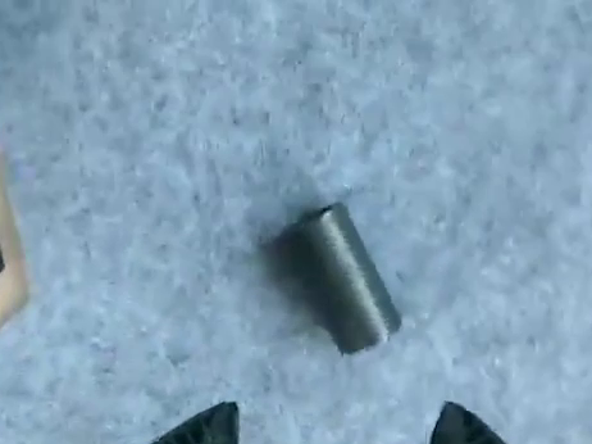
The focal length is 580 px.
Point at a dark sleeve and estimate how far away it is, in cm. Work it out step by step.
Pixel: (344, 279)
Opposite edges: (305, 216), (371, 346)
Size in the image = sqrt((371 - 305)**2 + (346 - 216)**2) = 146 px
Real size ~ 3.7 cm
Distance from the camera = focal length * real size / size in the image = 580 * 3.7 / 146 = 14.7 cm
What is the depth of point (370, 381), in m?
0.17
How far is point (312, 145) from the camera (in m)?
0.15
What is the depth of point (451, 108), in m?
0.16
